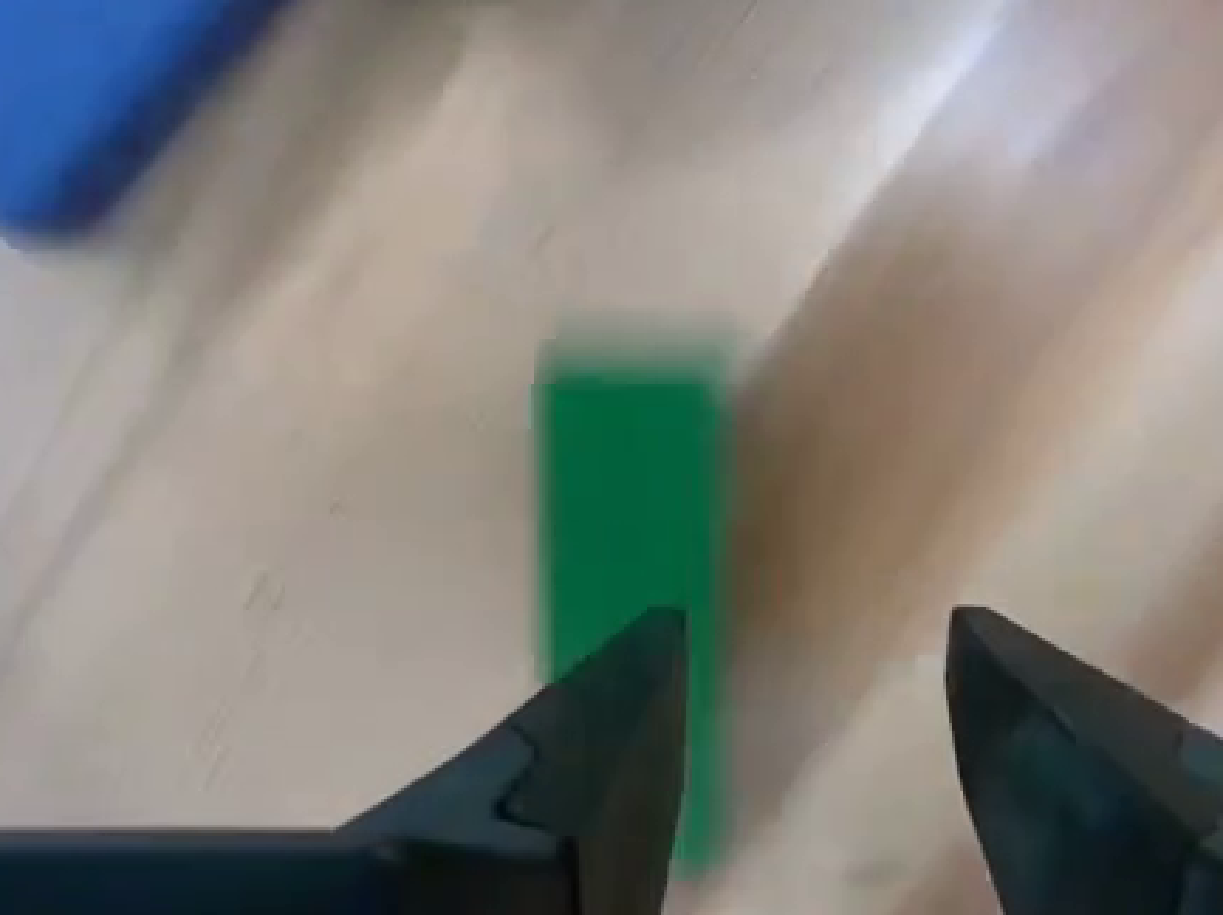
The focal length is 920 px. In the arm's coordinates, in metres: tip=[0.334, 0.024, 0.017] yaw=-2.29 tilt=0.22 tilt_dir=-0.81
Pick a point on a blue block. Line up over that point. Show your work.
Blue block: at (63, 91)
Going straight down, the gripper lands at: (807, 596)
Offset right in the image ≈ -0.091 m
Offset up in the image ≈ 0.068 m
Image right, in the arm's axes = (cos(yaw), sin(yaw)) = (cos(-2.29), sin(-2.29)) = (-0.659, -0.752)
Image up, in the arm's axes = (-sin(yaw), cos(yaw)) = (0.752, -0.659)
Move = offset right · image right + offset up · image up = -0.091 · (-0.659, -0.752) + 0.068 · (0.752, -0.659) = (0.111, 0.024) m
New position = tip + move = (0.334, 0.024) + (0.111, 0.024) = (0.445, 0.048) m
Distance to move = √(0.111² + 0.024²) = 0.114 m
Already lined up (within 0.02 m)? 0.114 ≥ 0.02, so no
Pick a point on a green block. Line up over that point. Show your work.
Green block: at (634, 515)
Going straight down, the gripper lands at: (807, 596)
Offset right in the image ≈ -0.024 m
Offset up in the image ≈ 0.015 m
Image right, in the arm's axes = (cos(yaw), sin(yaw)) = (cos(-2.29), sin(-2.29)) = (-0.659, -0.752)
Image up, in the arm's axes = (-sin(yaw), cos(yaw)) = (0.752, -0.659)
Move = offset right · image right + offset up · image up = -0.024 · (-0.659, -0.752) + 0.015 · (0.752, -0.659) = (0.027, 0.008) m
New position = tip + move = (0.334, 0.024) + (0.027, 0.008) = (0.361, 0.032) m
Distance to move = √(0.027² + 0.008²) = 0.028 m
Already lined up (within 0.02 m)? 0.028 ≥ 0.02, so no
